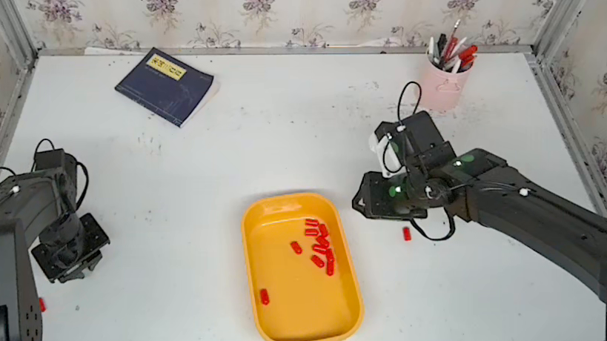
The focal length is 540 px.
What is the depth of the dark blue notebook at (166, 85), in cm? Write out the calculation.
Edges: (151, 110), (180, 60)
Physical span ≈ 12.8 cm
Apparent span = √((180 - 151)² + (110 - 60)²) = 58 px
Distance from the camera = focal length × physical span / apparent span = 540 × 12.8 / 58 = 119.2 cm
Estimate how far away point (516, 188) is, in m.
0.58
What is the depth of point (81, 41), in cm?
124.3
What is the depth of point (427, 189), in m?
0.66
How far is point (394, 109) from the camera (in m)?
1.13
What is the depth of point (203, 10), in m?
1.19
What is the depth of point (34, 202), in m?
0.60
